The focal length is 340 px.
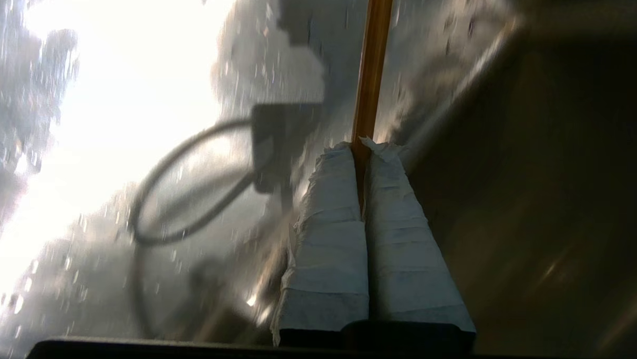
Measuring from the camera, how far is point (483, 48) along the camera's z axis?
243 millimetres

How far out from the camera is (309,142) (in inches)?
9.07

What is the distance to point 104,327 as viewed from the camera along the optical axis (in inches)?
9.07

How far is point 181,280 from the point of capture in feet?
0.786

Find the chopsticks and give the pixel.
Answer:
[370, 82]

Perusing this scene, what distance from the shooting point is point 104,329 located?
230 millimetres
